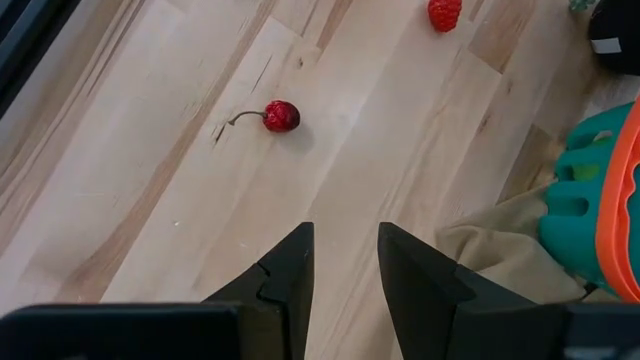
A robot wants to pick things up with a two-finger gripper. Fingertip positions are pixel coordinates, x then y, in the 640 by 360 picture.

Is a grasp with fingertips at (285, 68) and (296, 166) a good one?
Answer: Yes

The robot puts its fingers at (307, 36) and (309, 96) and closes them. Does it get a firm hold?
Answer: No

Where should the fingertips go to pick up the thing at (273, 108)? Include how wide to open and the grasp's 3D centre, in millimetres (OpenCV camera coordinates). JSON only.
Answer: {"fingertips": [[277, 87], [282, 148]], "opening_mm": 41, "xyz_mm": [-28, -43, 215]}

